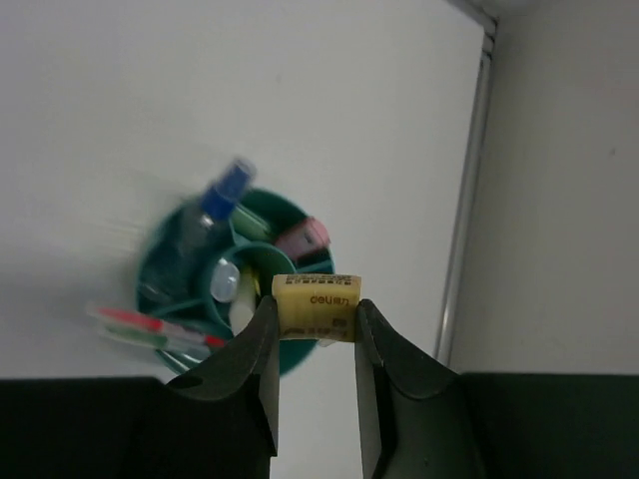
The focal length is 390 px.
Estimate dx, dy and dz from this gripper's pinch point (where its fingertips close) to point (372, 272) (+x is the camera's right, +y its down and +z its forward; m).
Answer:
(0.055, 0.011, 0.301)

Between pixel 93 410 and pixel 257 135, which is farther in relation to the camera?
pixel 257 135

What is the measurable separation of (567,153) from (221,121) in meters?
0.404

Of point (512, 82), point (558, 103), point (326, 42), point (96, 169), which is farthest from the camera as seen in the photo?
point (512, 82)

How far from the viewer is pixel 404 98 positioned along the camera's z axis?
48.5 cm

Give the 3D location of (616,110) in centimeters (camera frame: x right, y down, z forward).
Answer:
(32.3, -15.0, 43.2)

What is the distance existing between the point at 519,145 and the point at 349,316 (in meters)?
0.508

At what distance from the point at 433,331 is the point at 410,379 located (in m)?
0.444

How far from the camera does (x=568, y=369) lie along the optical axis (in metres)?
0.406

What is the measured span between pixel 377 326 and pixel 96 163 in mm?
315

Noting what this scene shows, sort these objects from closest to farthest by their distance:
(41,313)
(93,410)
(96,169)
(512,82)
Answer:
(93,410) < (41,313) < (96,169) < (512,82)

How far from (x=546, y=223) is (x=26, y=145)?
53.2 centimetres

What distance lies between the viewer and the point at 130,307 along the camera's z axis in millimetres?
333

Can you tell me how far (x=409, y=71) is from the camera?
1.608ft

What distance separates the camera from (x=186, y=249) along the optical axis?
0.892 ft

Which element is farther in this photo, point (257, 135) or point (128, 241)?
point (257, 135)

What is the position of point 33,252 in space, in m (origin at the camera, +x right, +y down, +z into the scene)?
(-0.229, 0.007, 0.303)

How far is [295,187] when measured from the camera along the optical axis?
41.0 centimetres

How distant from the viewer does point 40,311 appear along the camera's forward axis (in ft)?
0.997

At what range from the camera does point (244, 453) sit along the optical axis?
0.205ft

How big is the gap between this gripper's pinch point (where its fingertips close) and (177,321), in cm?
16.7

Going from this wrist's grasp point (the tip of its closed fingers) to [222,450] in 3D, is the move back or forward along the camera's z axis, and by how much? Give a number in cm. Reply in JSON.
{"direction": "back", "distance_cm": 9.3}

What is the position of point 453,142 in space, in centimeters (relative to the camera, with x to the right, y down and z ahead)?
(16.8, -13.6, 52.0)

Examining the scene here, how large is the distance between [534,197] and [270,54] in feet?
1.189

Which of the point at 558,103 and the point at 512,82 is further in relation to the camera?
the point at 512,82

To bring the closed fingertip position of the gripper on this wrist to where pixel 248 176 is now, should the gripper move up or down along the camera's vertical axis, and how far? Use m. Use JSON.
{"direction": "up", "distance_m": 0.066}

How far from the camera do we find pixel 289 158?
0.408m
